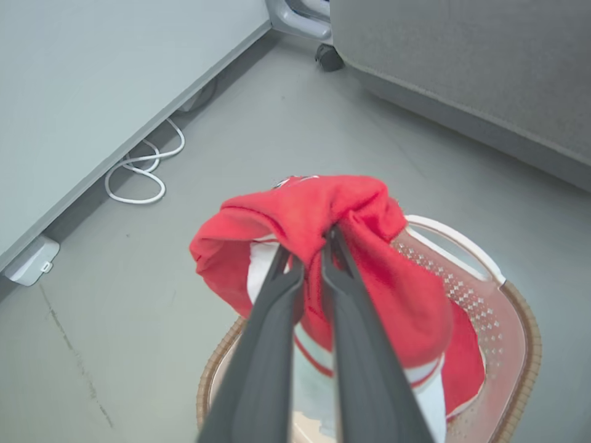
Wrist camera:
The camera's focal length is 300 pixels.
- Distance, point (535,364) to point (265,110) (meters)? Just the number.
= 0.625
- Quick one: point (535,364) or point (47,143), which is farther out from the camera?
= point (47,143)
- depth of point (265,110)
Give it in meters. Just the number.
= 0.663
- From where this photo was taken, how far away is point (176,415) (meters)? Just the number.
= 0.437
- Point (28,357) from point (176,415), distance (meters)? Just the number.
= 0.307
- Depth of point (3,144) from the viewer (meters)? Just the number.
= 0.459
